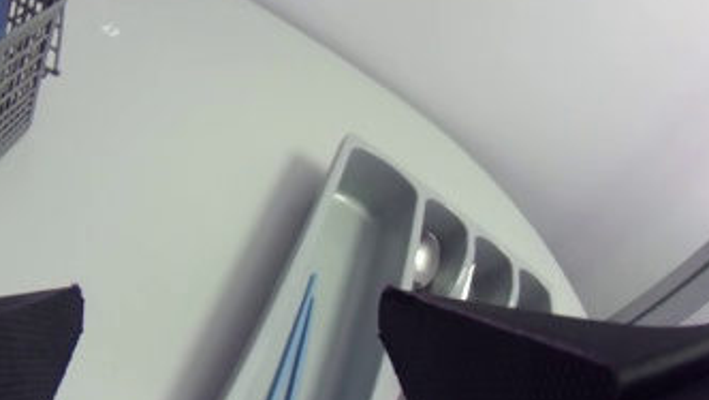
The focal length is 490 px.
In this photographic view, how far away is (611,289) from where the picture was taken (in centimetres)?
89.3

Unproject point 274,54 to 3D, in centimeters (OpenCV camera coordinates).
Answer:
(-9.6, -18.2, 58.4)

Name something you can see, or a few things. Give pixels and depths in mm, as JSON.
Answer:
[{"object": "organizer", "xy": [361, 161], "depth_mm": 443}]

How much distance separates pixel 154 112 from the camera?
1.288 ft

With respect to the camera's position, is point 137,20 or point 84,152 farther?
point 137,20

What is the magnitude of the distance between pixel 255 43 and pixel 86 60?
238 millimetres

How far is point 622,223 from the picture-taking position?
0.800 metres

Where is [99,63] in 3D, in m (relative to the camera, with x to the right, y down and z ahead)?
(-0.230, -0.127, 0.389)

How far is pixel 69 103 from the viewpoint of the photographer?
0.338 metres

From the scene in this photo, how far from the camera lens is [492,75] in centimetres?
69.0

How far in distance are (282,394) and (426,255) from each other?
0.200 metres

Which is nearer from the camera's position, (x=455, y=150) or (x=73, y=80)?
(x=73, y=80)

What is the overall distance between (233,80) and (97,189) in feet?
0.747

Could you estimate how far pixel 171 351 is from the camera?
27.2 centimetres

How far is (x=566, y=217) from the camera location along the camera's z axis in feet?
2.666

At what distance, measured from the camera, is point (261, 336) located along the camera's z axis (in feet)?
0.870

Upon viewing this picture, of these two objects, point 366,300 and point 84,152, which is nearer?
point 84,152

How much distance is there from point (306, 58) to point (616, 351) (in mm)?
616
